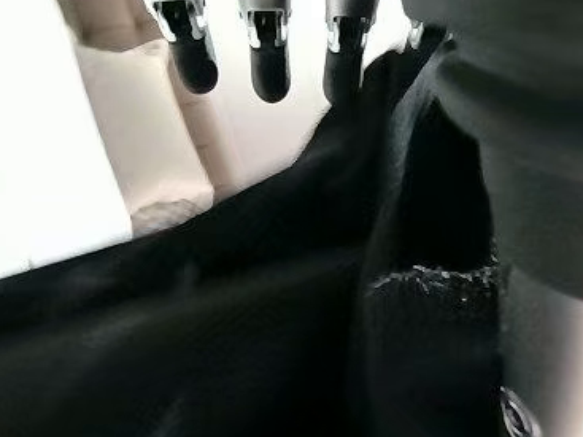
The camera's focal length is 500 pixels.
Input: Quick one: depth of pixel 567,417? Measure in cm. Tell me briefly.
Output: Pixel 567,417 appears at a camera distance of 7.4 centimetres.
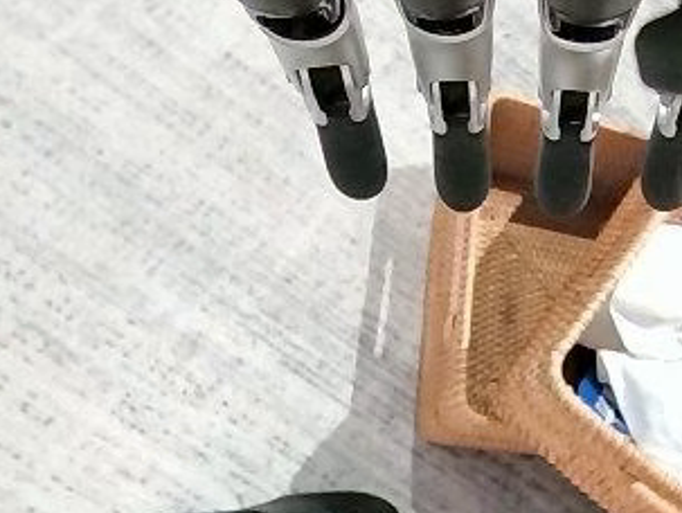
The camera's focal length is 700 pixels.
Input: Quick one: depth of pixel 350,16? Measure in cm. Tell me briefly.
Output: Pixel 350,16 appears at a camera distance of 13.8 centimetres.
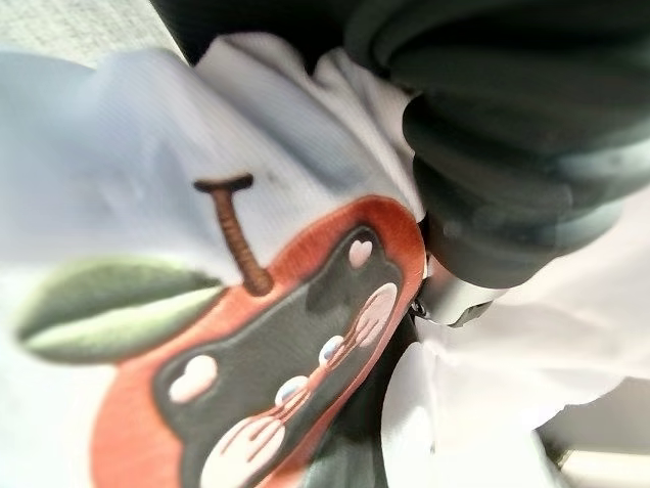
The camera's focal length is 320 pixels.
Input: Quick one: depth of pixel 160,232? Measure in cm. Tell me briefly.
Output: Pixel 160,232 appears at a camera distance of 5.0 centimetres.
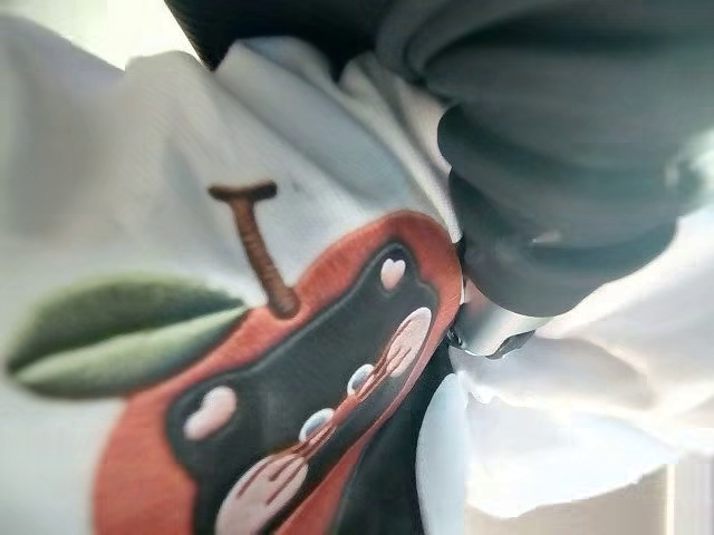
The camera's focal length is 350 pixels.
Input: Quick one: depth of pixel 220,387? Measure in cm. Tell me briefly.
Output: Pixel 220,387 appears at a camera distance of 5.3 centimetres.
